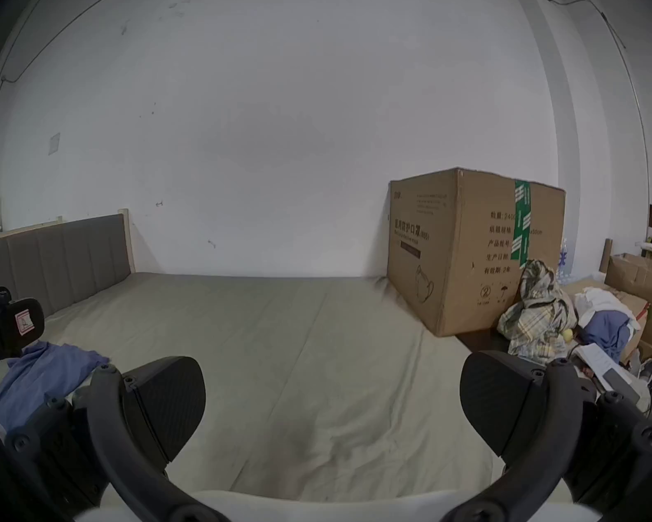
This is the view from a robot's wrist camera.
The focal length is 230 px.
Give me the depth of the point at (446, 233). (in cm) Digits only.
57
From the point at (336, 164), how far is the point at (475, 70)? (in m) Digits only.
1.12
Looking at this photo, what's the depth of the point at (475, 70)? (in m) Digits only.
0.91
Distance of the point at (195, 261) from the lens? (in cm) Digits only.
114
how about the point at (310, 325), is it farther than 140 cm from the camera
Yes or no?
no
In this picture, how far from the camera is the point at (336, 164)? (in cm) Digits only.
106
